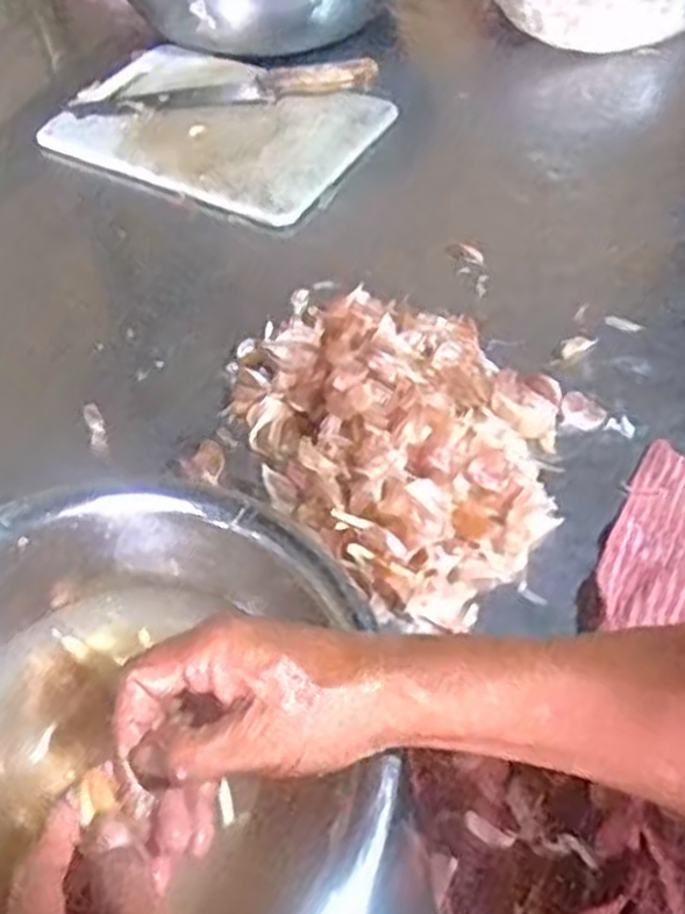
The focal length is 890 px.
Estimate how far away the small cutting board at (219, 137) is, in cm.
99.5
